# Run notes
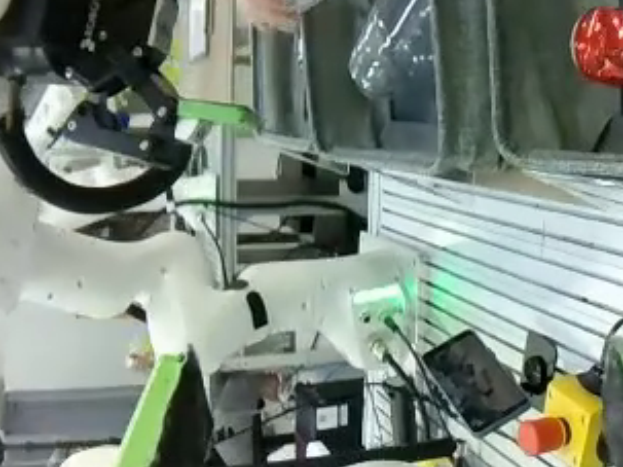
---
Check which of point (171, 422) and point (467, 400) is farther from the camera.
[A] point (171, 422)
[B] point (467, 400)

[B] point (467, 400)

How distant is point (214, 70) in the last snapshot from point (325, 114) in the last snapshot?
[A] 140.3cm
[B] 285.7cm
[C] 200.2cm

[C] 200.2cm

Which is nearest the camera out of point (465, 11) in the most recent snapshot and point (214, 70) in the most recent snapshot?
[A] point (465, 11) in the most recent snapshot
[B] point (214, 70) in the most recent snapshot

[A] point (465, 11) in the most recent snapshot

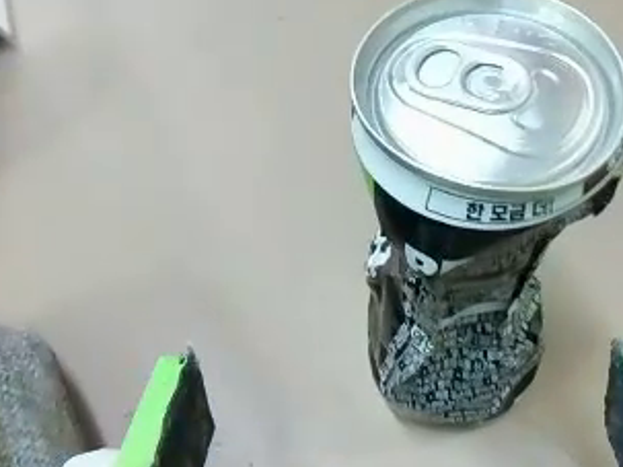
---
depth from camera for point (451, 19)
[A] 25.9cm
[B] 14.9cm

[B] 14.9cm

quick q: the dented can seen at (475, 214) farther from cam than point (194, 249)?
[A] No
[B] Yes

[A] No

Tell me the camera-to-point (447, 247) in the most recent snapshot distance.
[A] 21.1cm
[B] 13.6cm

[B] 13.6cm

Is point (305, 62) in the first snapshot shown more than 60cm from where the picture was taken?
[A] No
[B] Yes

[B] Yes

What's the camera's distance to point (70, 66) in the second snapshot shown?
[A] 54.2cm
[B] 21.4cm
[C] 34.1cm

[C] 34.1cm

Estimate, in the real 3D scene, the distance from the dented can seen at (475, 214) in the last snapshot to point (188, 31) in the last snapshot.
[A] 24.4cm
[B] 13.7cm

[A] 24.4cm

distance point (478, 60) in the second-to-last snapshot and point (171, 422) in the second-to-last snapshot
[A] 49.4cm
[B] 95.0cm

[A] 49.4cm

